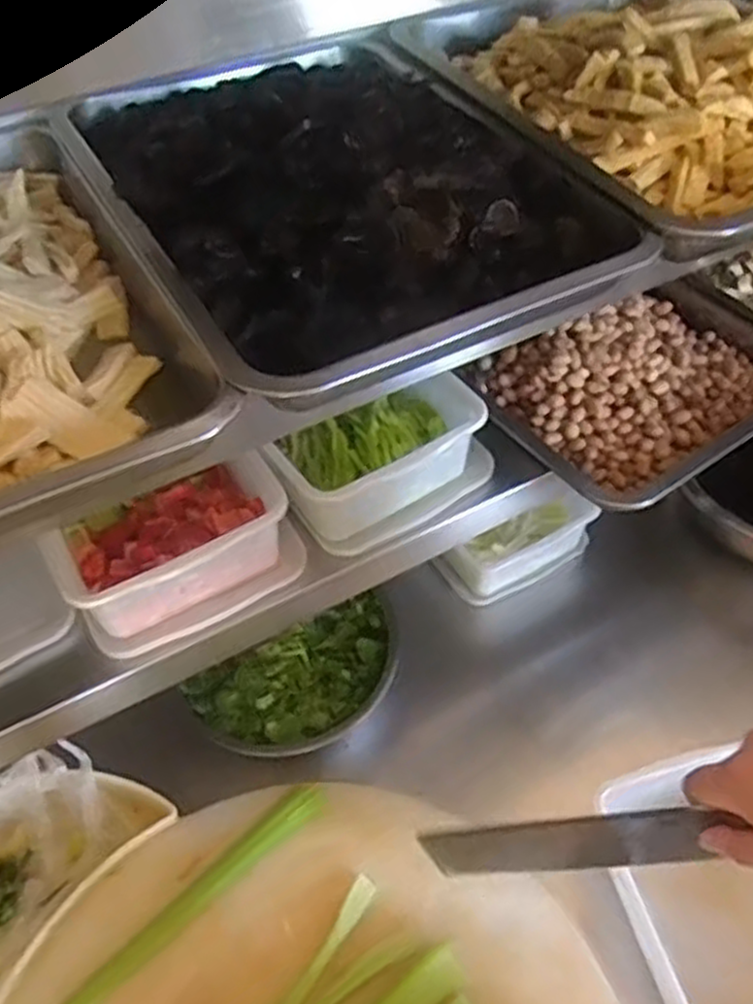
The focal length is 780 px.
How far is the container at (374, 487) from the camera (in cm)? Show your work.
Opposite edges: (289, 499), (487, 419)
True size ≈ 17.8 cm
Apparent size = √((487 - 289)² + (499 - 419)²) = 214 px
Depth = focal length · true size / apparent size = 780 · 17.8 / 214 = 64.9 cm
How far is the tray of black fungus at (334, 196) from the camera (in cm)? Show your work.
Opposite edges: (65, 128), (659, 248)
True size ≈ 41.9 cm
Apparent size = √((659 - 65)² + (248 - 128)²) = 606 px
Depth = focal length · true size / apparent size = 780 · 41.9 / 606 = 53.9 cm
